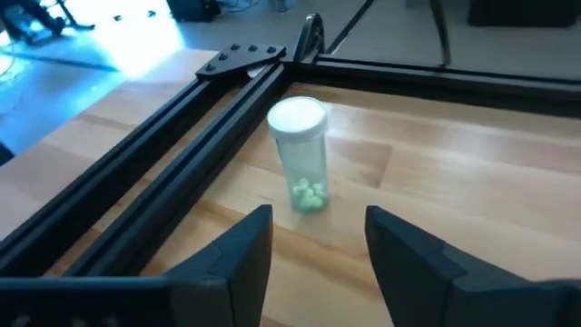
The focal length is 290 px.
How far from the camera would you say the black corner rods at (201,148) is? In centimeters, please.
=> I'd estimate 20.5cm.
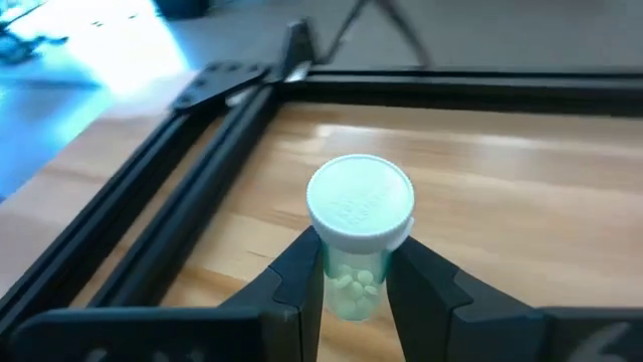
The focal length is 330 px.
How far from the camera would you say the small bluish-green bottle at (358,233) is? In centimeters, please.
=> I'd estimate 7.6cm.
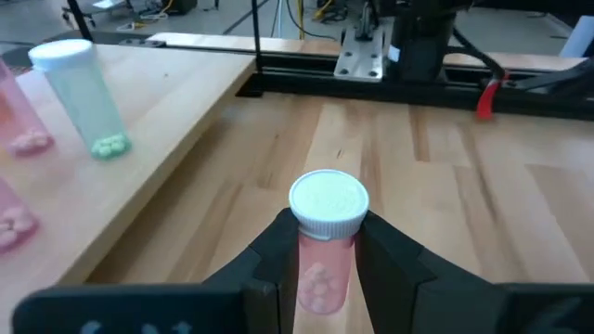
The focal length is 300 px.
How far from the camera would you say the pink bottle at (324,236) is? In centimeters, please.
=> I'd estimate 9.4cm.
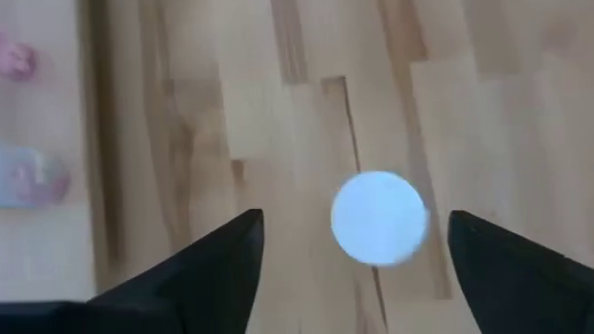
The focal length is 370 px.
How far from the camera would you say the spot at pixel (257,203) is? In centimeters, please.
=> I'd estimate 25.8cm.
